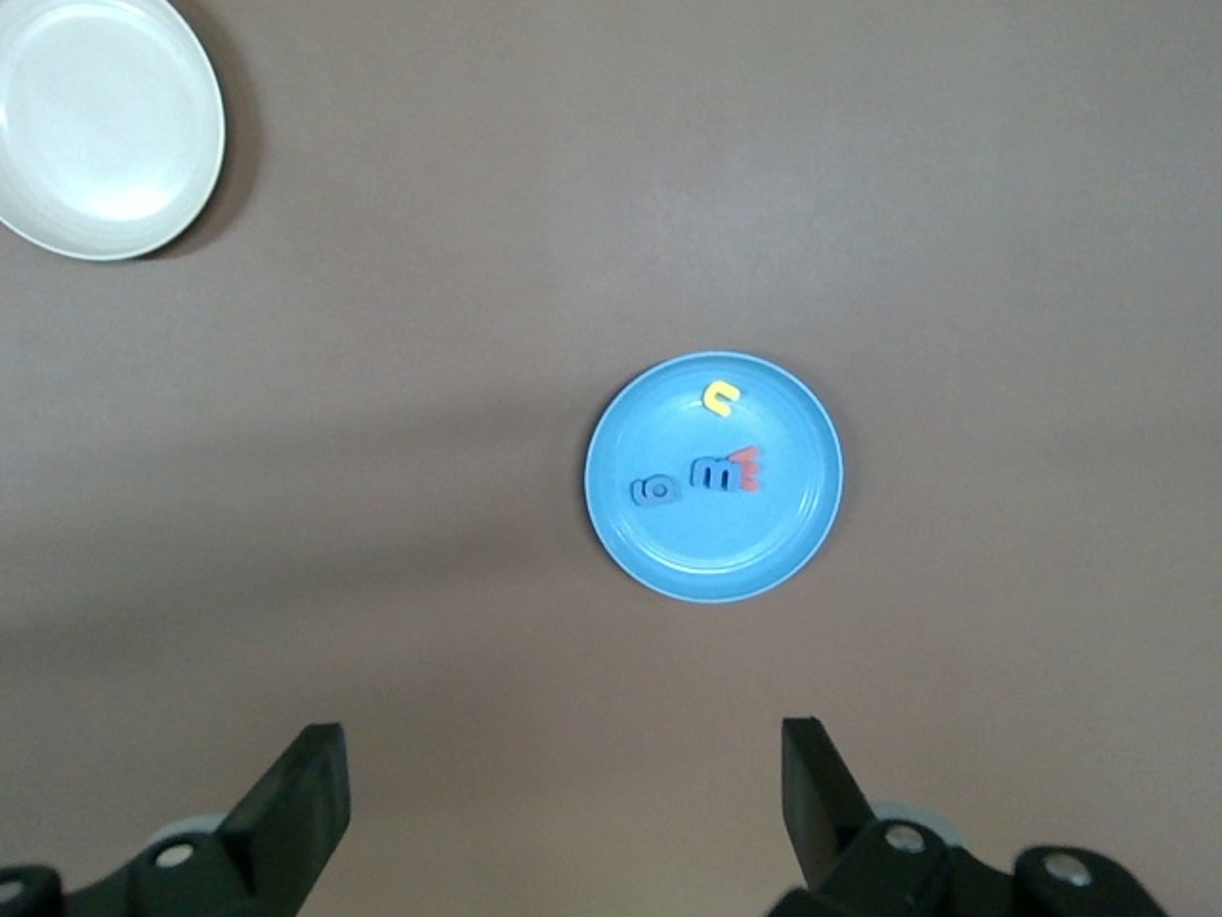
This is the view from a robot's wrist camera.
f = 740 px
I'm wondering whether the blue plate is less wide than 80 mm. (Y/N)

N

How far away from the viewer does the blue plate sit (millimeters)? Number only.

584

